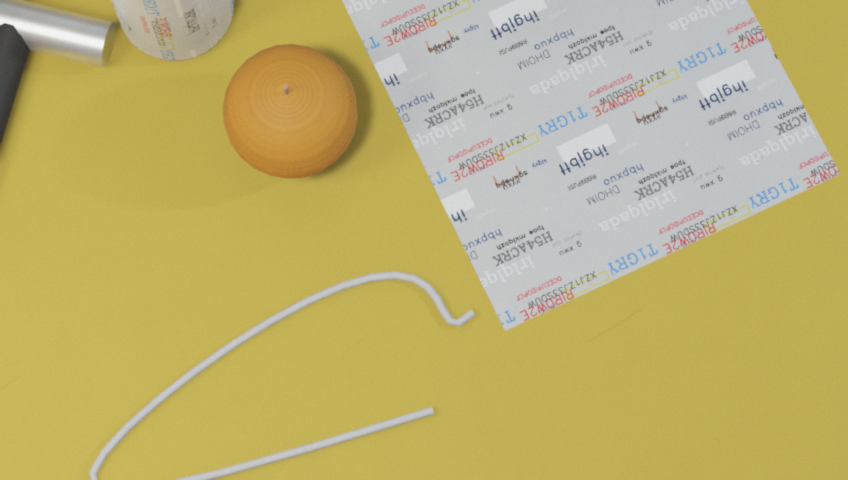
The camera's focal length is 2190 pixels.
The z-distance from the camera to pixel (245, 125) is 1.18m.
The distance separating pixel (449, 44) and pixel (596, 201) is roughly 0.12m.
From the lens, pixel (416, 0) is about 1.26m away.
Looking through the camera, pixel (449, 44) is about 1.25m away.
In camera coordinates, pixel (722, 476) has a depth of 1.19m.
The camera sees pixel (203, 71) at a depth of 1.25m.
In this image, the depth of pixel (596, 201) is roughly 1.23m.
